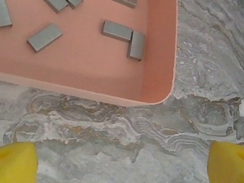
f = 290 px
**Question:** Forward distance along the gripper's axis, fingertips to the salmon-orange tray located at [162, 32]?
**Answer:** 0.162 meters

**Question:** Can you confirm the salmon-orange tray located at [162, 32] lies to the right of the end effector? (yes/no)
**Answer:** Yes

